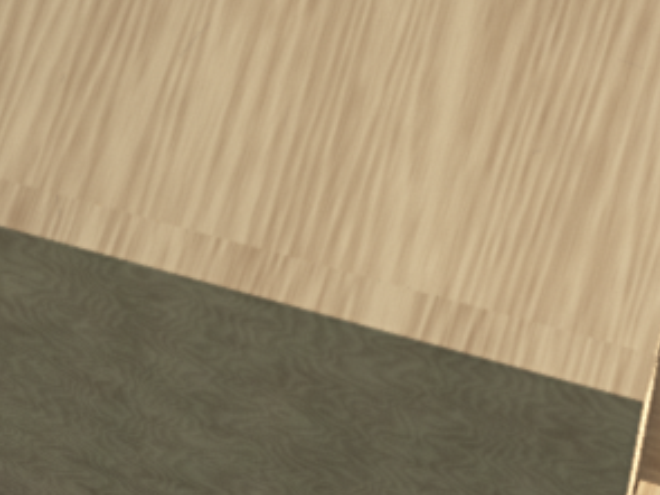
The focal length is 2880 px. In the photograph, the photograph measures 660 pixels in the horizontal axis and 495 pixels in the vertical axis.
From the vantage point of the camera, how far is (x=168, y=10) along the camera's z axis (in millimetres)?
598

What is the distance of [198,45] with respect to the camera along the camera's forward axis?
59.5 cm

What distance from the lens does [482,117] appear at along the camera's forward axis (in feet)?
1.923

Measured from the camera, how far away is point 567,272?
57.3cm
